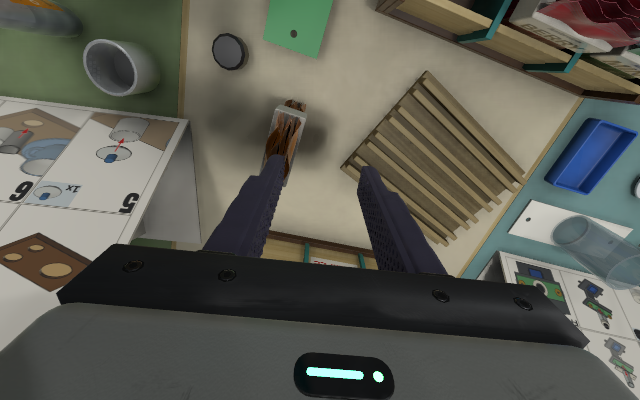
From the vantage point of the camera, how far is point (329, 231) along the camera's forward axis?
41.5 centimetres

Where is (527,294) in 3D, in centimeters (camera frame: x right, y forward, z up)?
(6.2, 7.9, -2.8)

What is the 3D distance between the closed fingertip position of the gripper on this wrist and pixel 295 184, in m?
0.176

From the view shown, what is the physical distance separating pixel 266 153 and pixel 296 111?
5.7 centimetres

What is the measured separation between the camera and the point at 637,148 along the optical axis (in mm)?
356

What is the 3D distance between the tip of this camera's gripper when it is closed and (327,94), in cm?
16.0

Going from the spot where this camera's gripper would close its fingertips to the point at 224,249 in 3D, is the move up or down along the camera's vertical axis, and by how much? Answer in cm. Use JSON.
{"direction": "down", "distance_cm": 3.7}

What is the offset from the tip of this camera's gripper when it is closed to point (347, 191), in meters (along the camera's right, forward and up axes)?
(0.038, 0.177, -0.007)

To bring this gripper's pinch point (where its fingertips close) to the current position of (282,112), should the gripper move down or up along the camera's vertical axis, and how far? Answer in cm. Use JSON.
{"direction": "up", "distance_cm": 6.0}

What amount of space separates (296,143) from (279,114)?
0.036 meters

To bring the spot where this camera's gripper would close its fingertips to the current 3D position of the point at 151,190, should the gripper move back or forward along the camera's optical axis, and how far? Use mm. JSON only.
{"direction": "forward", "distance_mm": 66}

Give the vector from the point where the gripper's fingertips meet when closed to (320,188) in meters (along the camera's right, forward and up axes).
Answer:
(-0.001, 0.175, -0.003)

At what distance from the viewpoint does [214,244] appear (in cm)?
9.8

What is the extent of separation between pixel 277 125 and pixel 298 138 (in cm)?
2.9

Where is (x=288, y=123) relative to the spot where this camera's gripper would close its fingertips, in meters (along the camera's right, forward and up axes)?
(-0.029, 0.025, 0.047)

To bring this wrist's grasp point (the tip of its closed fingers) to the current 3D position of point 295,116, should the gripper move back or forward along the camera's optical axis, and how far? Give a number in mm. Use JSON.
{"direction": "forward", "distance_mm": 37}

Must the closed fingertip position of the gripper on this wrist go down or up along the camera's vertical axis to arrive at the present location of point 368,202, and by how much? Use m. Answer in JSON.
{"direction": "down", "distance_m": 0.021}

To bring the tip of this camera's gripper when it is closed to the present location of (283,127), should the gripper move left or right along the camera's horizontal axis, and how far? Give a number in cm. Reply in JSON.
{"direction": "left", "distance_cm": 3.5}

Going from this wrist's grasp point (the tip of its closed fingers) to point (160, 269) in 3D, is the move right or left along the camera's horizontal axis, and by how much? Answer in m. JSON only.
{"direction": "left", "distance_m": 0.043}

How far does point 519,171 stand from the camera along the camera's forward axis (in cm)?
36.2
